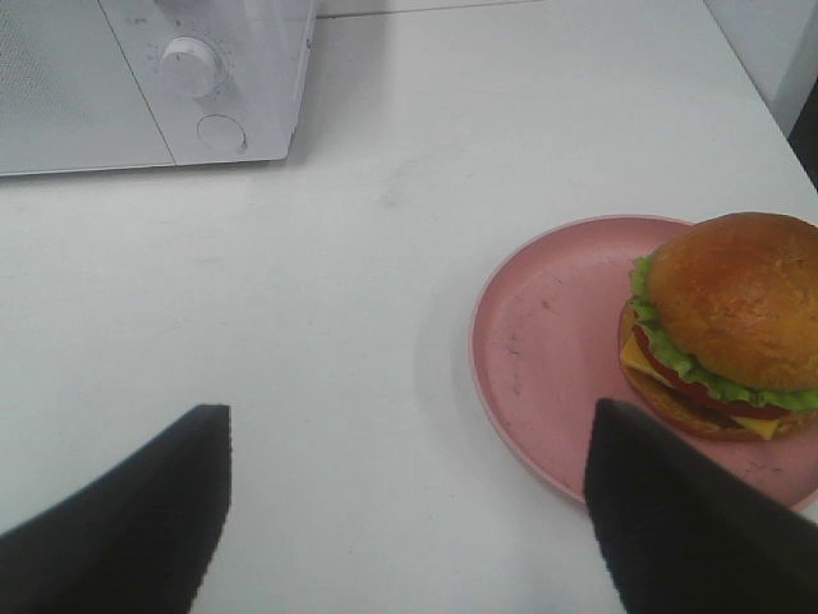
[request] Robot, how far are your fingertips from the burger at pixel (x=729, y=326), in centimeters?
[reply] 23.5 cm.
[request] how far till the fingertips are even with the pink plate at pixel (x=550, y=346)
Give it in centimeters.
[reply] 25.5 cm.
[request] Does aligning the hand with the pink plate at pixel (x=550, y=346) involve moving right? (Y/N)
[reply] Y.
